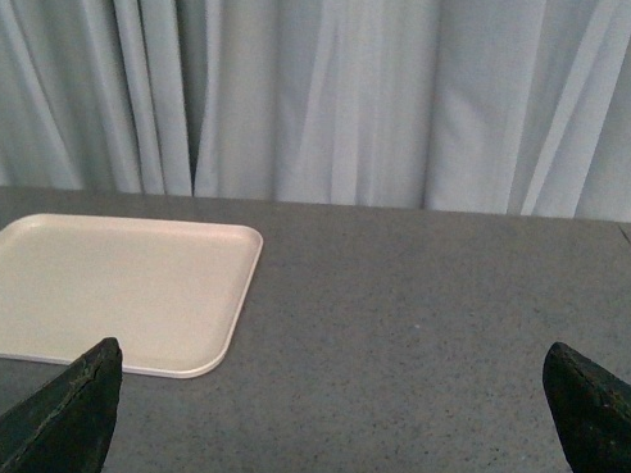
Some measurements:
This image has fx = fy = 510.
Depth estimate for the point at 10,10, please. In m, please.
0.56 metres.
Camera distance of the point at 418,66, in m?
0.58 metres.
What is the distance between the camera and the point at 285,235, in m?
0.60 metres.
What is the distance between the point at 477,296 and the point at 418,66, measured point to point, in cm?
26 centimetres.
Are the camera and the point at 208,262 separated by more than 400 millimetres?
Yes.
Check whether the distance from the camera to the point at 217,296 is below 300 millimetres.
No.
